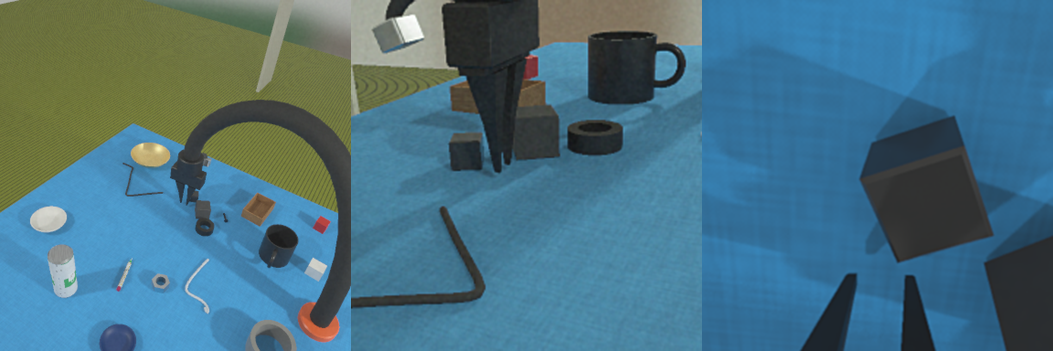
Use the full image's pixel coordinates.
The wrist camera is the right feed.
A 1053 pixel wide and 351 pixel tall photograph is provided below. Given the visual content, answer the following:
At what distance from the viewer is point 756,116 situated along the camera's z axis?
111 mm

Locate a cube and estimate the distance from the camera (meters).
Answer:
[924,191], 0.085 meters

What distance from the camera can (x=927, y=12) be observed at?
0.091 m

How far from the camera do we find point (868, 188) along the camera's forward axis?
0.285 feet

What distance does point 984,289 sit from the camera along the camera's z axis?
0.435 feet

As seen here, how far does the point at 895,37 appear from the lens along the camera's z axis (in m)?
0.095

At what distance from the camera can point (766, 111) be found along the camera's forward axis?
0.110 metres

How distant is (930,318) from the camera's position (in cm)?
14.2
